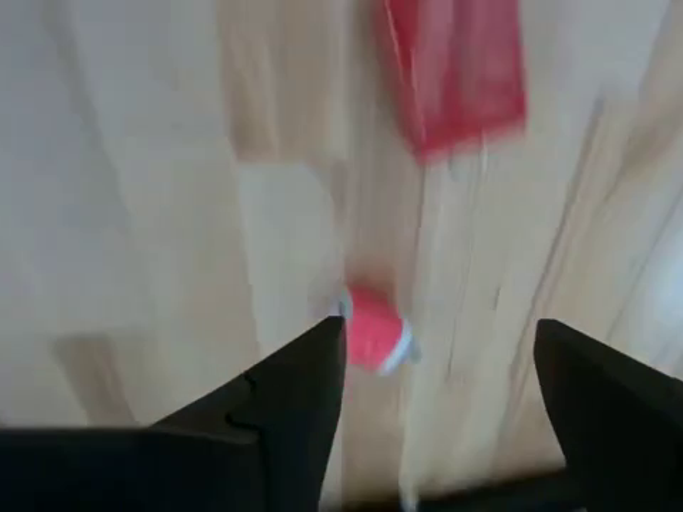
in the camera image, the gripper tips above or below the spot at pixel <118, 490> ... above
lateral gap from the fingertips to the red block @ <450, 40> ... 0.6 centimeters right
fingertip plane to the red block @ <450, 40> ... 6.7 centimeters
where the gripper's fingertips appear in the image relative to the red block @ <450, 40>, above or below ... below
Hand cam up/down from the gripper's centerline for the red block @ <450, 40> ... up
